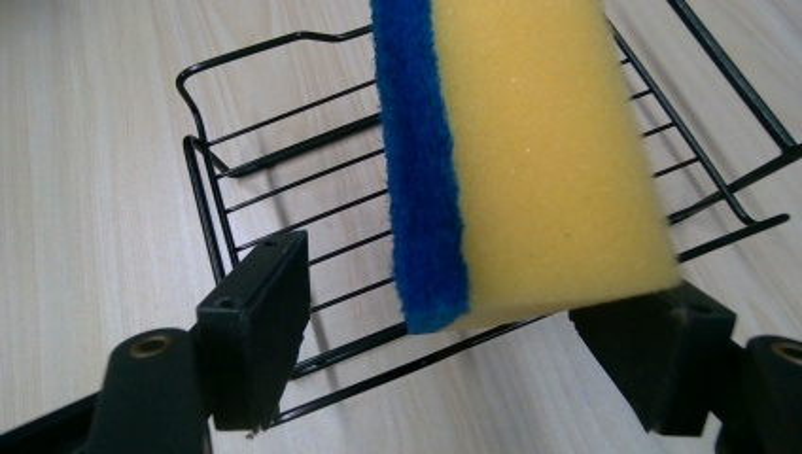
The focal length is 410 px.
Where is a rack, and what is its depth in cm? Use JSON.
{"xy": [337, 150], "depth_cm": 21.7}
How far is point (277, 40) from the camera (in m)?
0.18
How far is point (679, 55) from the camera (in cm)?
22.3
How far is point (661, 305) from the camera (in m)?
0.07
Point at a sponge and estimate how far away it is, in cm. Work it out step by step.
Pixel: (530, 231)
Edges: (388, 167), (638, 140)
Apparent size = sqrt((638 - 388)^2 + (167 - 140)^2) = 251 px
Actual size: about 3.4 cm
Distance = focal length * actual size / apparent size = 410 * 3.4 / 251 = 5.6 cm
